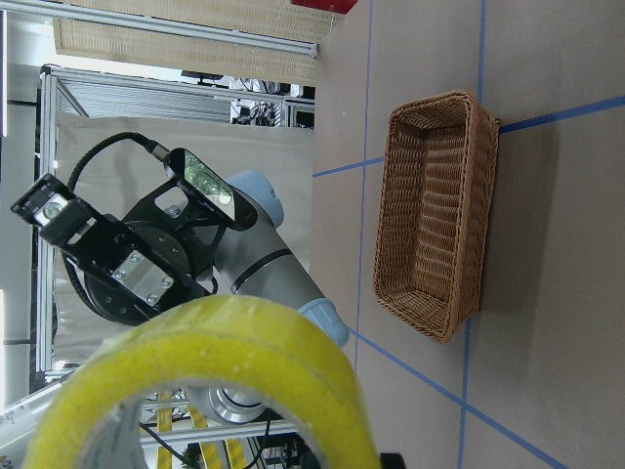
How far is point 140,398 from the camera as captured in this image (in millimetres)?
121

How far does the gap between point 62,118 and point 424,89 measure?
59.30 inches

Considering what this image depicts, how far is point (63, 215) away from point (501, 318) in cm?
54.4

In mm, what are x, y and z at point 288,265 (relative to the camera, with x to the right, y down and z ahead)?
(-22, 30, 417)

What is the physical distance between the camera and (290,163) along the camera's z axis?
1.99m

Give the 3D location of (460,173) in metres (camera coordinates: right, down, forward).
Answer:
(0.222, -0.090, 0.678)

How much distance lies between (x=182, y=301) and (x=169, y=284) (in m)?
0.01

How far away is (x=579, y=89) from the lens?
0.49 meters

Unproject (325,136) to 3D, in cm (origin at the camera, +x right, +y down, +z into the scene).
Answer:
(3.8, -28.2, 131.7)

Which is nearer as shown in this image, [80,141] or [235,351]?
[235,351]

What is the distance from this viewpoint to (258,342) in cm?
12.4

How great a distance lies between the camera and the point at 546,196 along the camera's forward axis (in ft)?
1.76

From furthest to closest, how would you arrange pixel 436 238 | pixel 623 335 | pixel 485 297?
1. pixel 436 238
2. pixel 485 297
3. pixel 623 335

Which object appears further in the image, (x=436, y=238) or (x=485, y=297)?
(x=436, y=238)

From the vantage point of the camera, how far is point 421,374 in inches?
31.01

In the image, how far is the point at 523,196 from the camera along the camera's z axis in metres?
0.57

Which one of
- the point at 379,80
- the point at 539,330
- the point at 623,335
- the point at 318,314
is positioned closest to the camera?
the point at 318,314

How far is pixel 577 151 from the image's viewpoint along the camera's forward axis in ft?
1.62

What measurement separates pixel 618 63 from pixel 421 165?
1.148ft

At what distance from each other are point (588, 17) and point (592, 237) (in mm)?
240

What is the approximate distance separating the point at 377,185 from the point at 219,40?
0.69m

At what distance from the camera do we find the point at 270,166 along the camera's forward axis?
6.447 feet
